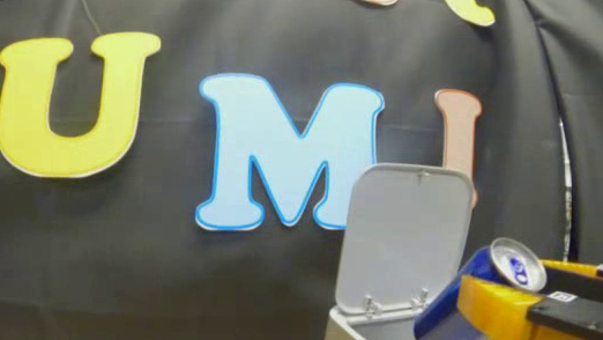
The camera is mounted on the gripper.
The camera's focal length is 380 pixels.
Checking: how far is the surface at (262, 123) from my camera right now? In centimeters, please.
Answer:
Roughly 66 cm.
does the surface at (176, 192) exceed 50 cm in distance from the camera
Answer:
Yes.
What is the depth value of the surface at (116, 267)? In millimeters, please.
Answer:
Roughly 570 mm.
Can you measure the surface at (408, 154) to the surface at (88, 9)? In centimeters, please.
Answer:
Roughly 72 cm.
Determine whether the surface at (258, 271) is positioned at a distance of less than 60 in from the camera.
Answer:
Yes.
